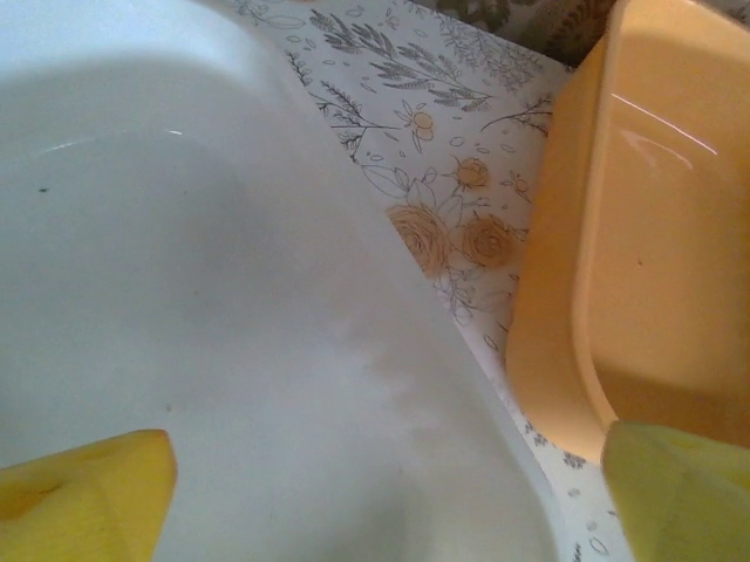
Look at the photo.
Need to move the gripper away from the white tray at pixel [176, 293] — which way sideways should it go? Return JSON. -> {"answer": "right"}
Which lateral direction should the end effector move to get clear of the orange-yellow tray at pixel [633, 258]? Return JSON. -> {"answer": "left"}
